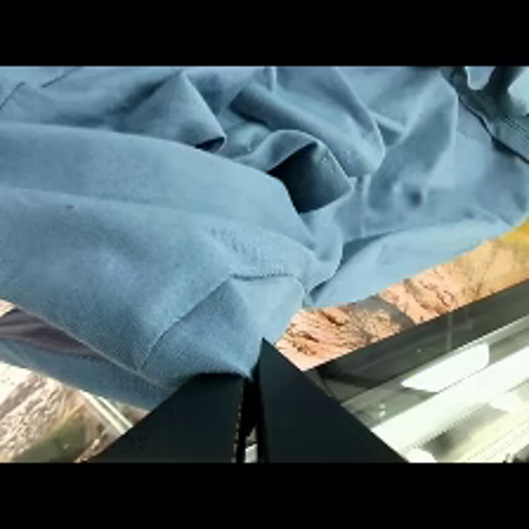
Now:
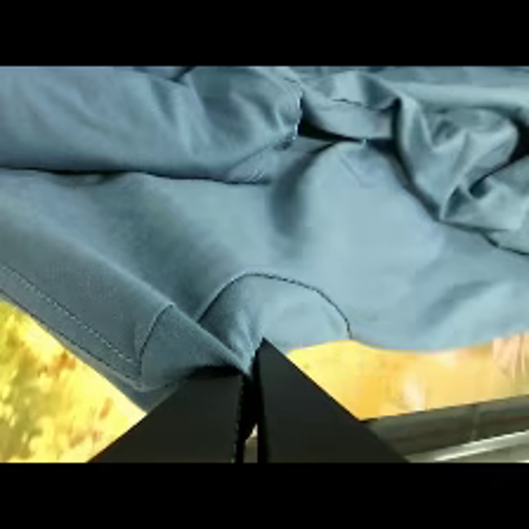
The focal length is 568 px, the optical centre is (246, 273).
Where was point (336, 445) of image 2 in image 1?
on the gripper
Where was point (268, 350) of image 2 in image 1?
on the gripper
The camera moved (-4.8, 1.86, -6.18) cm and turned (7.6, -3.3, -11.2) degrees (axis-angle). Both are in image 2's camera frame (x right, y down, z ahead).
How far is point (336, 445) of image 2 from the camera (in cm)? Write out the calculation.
In image 1: it moves with the camera, so can't triangulate
Depth ≈ 10.9 cm
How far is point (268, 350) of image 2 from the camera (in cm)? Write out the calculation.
In image 1: it moves with the camera, so can't triangulate
Depth ≈ 15.6 cm
